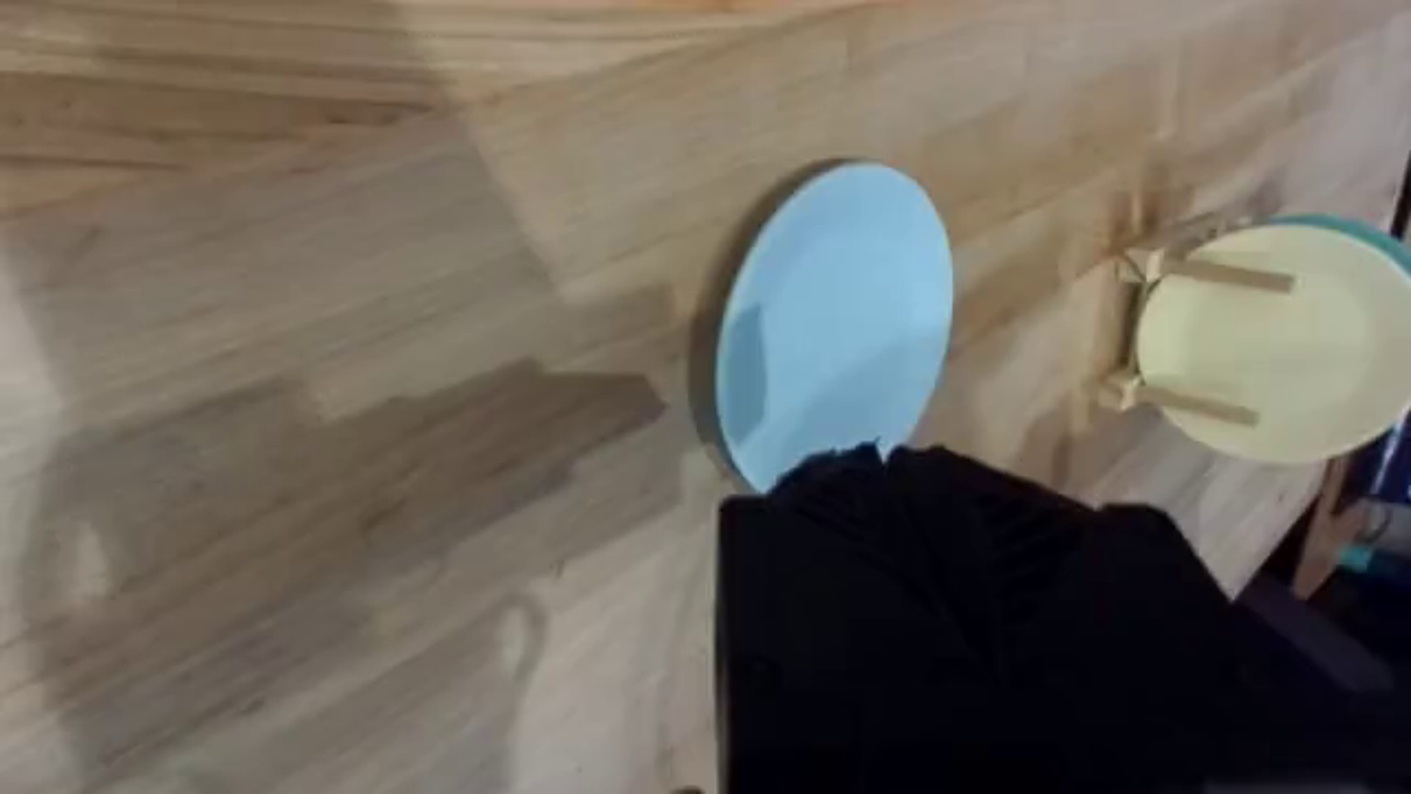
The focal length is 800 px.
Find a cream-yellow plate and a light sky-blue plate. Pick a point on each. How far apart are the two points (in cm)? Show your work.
Cream-yellow plate: pixel (1277, 342), depth ≈ 37.8 cm
Light sky-blue plate: pixel (838, 320), depth ≈ 26.7 cm
Gap across the image ≈ 22.6 cm
Depth gap = 37.8 - 26.7 = 11.1 cm
Straight-line distance = √(gap across the image² + depth gap²) = √(22.6² + 11.1²) = 25.2 cm
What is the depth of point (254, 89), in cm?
14.9
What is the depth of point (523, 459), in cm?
20.9
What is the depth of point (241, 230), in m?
0.154
